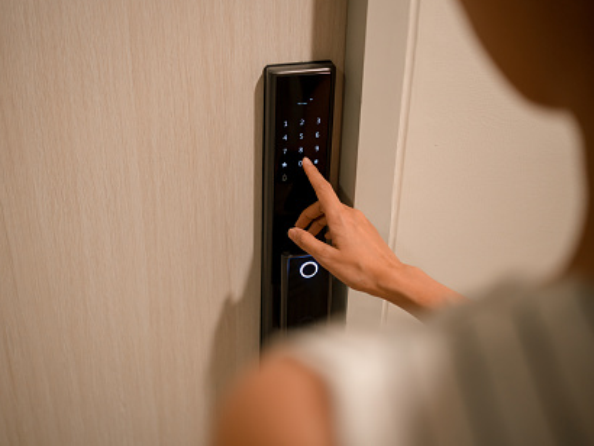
So how far away from us is the digital door lock in this picture (centimeters)? Number only.
Answer:
78.2
Camera distance of the touchscreen keypad (centimeters)? Number only.
Answer:
75.1
Roughly how far is the surface at (419,91) from the touchscreen keypad at (302,125) in the actual scene (centimeters)? Number only.
Answer:
13.5
Tell me which of the surface at (488,215) and the surface at (468,359) sits nearer to the lens.
Answer:
surface at (468,359)
